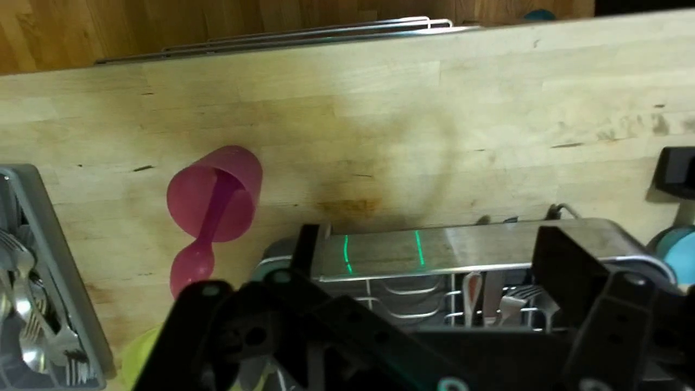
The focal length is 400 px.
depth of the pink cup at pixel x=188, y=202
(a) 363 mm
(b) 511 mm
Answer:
a
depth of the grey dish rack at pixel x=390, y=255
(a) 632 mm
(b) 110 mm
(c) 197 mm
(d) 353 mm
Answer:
d
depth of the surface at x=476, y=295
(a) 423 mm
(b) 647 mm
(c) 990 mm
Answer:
a
